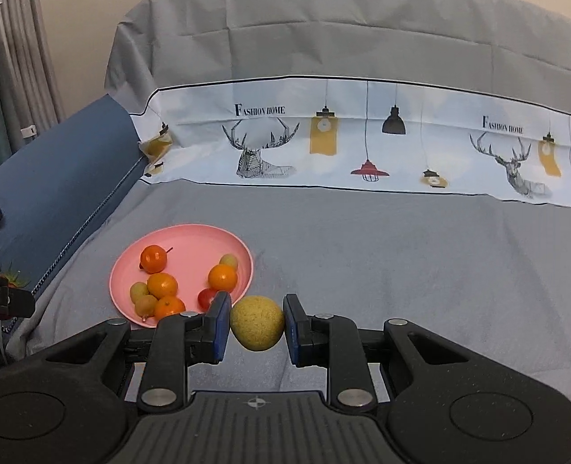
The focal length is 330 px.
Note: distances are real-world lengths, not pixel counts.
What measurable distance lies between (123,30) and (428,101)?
75.3 centimetres

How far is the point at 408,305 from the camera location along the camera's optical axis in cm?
40.8

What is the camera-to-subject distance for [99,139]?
1.839 ft

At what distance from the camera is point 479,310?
0.390 metres

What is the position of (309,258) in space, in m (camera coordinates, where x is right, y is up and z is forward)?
(0.035, -0.038, 0.485)

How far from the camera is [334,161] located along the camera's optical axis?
70.6 cm

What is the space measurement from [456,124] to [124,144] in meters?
0.767

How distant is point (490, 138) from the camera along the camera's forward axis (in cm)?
70.6

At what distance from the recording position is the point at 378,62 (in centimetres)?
66.3

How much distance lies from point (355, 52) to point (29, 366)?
767mm

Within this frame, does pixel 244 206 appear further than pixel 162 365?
Yes

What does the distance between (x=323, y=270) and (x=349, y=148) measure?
370mm

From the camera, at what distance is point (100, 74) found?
0.891 metres

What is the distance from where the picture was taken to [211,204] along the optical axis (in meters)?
0.598

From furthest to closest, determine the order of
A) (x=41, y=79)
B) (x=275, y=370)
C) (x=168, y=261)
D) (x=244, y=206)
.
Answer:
(x=41, y=79) → (x=244, y=206) → (x=168, y=261) → (x=275, y=370)

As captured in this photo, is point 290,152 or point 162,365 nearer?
point 162,365

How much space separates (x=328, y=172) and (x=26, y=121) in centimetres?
86.3

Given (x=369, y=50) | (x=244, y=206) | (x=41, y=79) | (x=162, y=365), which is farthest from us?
(x=41, y=79)

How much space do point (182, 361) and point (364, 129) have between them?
2.474 ft

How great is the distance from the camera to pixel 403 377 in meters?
0.071

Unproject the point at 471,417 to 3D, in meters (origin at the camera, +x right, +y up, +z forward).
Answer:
(0.036, -0.035, 0.048)

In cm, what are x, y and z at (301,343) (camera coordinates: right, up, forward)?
(0.5, -3.4, 9.8)

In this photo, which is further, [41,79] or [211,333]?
[41,79]
